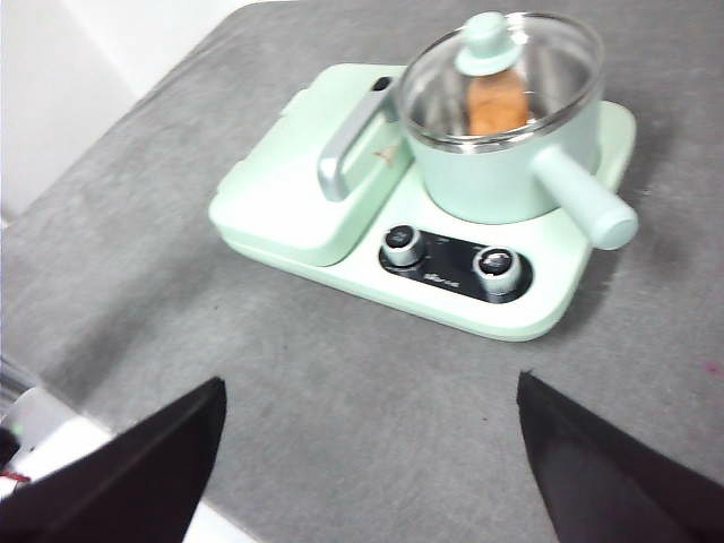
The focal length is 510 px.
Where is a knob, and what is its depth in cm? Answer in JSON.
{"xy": [403, 246], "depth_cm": 41.7}
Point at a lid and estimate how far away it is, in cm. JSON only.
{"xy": [551, 53], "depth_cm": 40.5}
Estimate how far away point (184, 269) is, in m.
0.600
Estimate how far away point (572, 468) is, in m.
0.094
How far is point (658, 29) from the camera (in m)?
0.586
